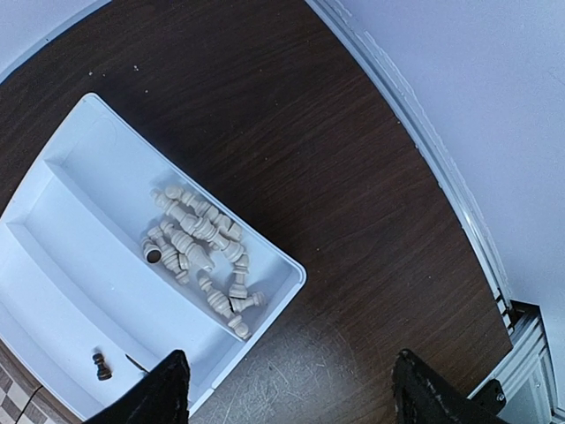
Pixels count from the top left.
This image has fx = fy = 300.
Can you tell how far the spot at pixel (33,219) is from the camera?
=> 9.6 inches from the camera.
Can you tell how far the spot at pixel (336,380) is from the camera?
=> 11.1 inches from the camera.
Can you tell how far the spot at pixel (361,235) is from the camera?
=> 11.7 inches from the camera.
Can you tell how far the spot at pixel (542,226) is from the camera?
=> 10.5 inches from the camera.
